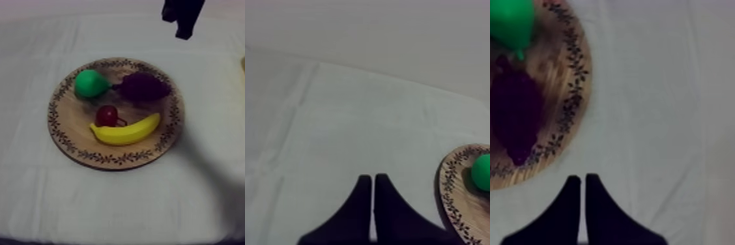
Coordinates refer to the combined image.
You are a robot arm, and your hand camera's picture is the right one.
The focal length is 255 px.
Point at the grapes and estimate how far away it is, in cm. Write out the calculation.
Pixel: (517, 115)
Opposite edges: (504, 147), (523, 72)
Apparent size = √((523 − 504)² + (147 − 72)²) = 77 px
Actual size ≈ 8.9 cm
Distance from the camera = focal length × actual size / apparent size = 255 × 8.9 / 77 = 29.5 cm
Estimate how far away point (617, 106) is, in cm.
37.6
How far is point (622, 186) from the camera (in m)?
0.393
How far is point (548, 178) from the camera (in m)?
0.340
